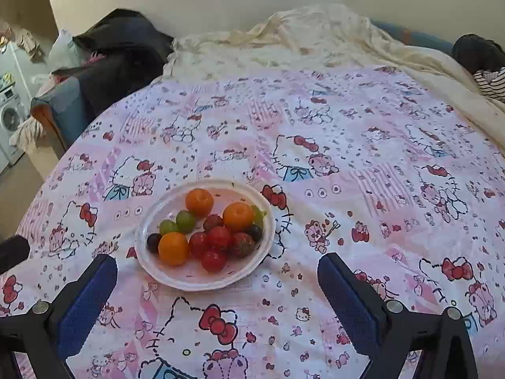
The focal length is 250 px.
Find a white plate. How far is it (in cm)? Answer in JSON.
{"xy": [188, 277], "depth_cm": 29.6}
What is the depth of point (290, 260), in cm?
27.4
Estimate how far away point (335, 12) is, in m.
1.065
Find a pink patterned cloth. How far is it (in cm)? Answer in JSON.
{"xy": [371, 171], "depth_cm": 34.6}
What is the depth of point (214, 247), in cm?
30.5
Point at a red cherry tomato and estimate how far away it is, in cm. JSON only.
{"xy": [214, 259], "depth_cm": 29.6}
